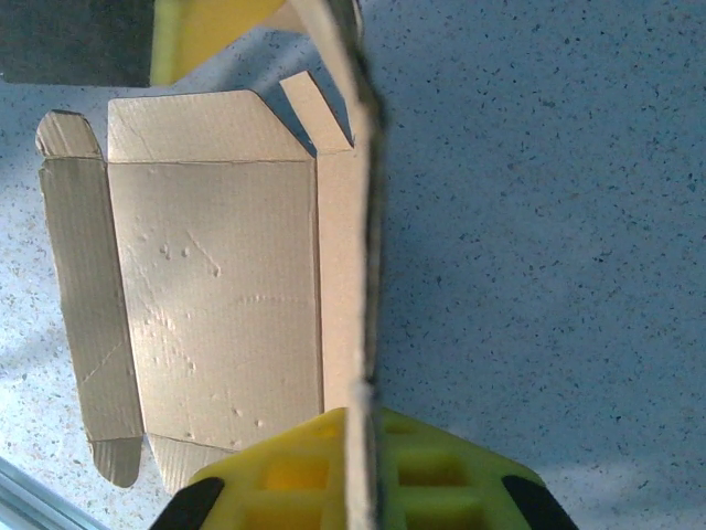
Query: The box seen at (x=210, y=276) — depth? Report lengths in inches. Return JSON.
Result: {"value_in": 11}
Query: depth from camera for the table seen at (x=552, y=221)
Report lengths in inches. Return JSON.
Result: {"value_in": 11}
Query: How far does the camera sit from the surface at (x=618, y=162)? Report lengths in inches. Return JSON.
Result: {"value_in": 10}
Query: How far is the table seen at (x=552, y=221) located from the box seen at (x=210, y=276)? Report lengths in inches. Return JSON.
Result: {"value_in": 9}
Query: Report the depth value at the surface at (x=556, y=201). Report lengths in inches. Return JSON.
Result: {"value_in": 11}
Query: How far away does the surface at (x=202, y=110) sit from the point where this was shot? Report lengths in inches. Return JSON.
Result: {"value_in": 10}
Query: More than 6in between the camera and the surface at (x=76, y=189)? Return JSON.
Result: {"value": true}
